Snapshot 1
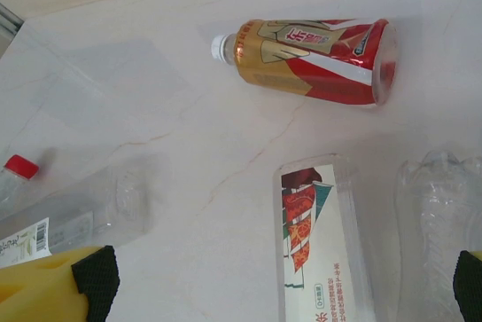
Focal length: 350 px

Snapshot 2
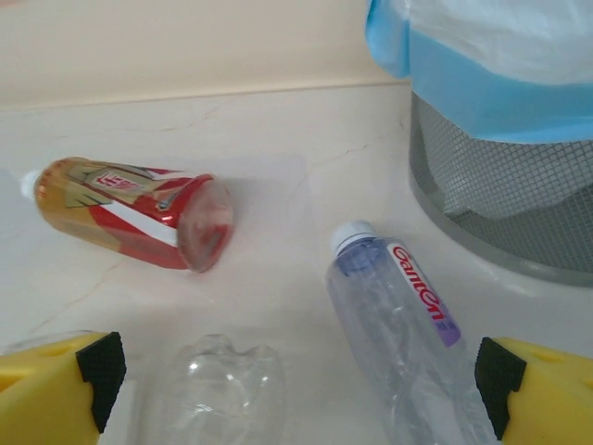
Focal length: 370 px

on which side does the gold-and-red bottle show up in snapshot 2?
left
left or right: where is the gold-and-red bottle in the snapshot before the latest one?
right
